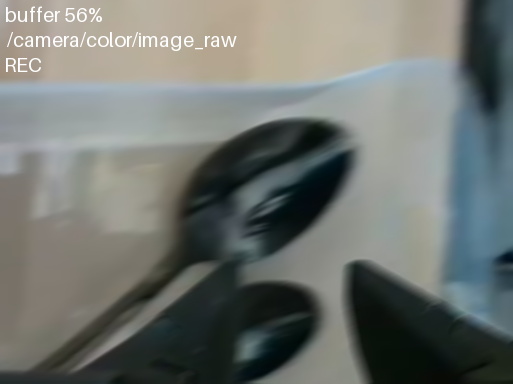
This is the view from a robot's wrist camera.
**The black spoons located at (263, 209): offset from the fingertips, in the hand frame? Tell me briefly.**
1 centimeter left, 0 centimeters up and 5 centimeters forward from the fingertips.

